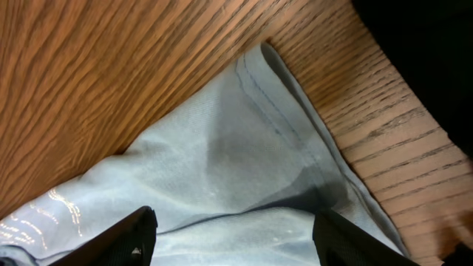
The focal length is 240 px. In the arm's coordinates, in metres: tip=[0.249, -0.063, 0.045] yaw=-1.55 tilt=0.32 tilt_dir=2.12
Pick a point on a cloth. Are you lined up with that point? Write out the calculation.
Cloth: pixel (235, 167)
Where the gripper would land: (259, 145)
Error right in the image: about -0.013 m
Error up in the image: about -0.018 m
Image right, in the arm's axes = (cos(yaw), sin(yaw)) = (cos(-1.55), sin(-1.55)) = (0.021, -1.000)
Image up, in the arm's axes = (-sin(yaw), cos(yaw)) = (1.000, 0.021)
Move = error right * image right + error up * image up = -0.013 * (0.021, -1.000) + (-0.018) * (1.000, 0.021) = (-0.018, 0.013) m
Target = tip + move = (0.249, -0.063) + (-0.018, 0.013) = (0.231, -0.050) m
Length of the move = sqrt((-0.018)^2 + 0.013^2) = 0.022 m
Lined up (within 0.02 m)? 0.022 >= 0.02, so no
